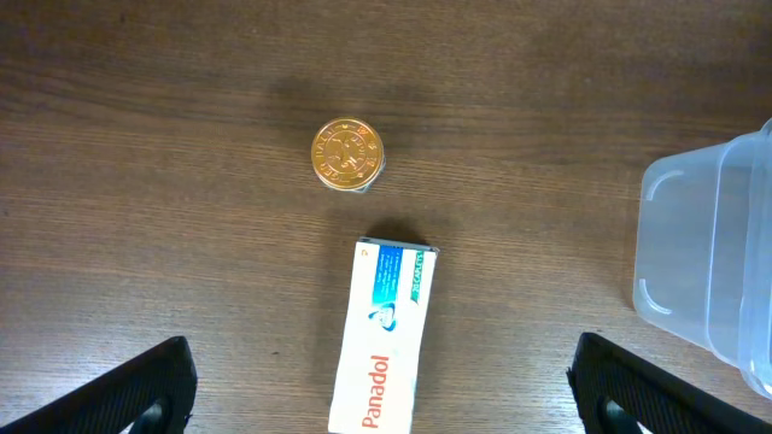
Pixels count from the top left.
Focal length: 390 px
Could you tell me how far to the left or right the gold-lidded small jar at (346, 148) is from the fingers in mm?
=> 22 mm to the left.
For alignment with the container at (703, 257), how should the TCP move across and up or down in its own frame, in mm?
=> 161 mm to the right, 32 mm down.
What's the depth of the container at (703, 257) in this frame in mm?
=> 196 mm.
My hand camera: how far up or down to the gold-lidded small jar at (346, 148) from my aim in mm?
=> 12 mm up.
